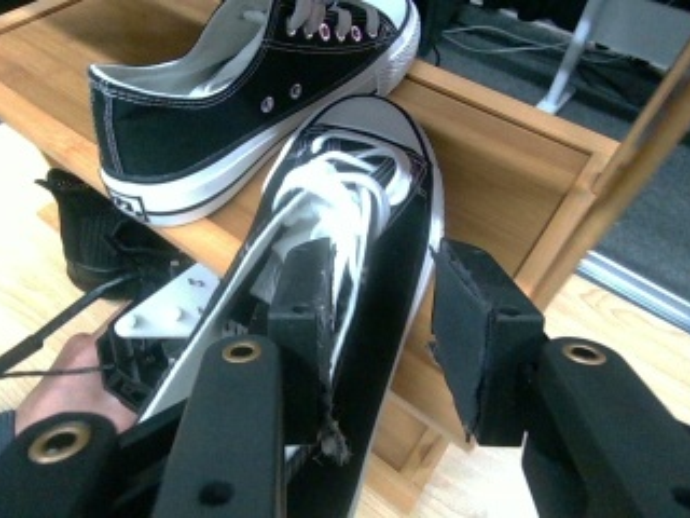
the spot at <494, 480> depth from viewpoint = 35.7 centimetres.
which nearer the spot at <26, 100> vs the spot at <184, 186> = The spot at <184, 186>.
Distance (the spot at <570, 285>, the spot at <281, 130>) = 34.2 centimetres.
the spot at <132, 452> z distance from camera = 6.2 centimetres.
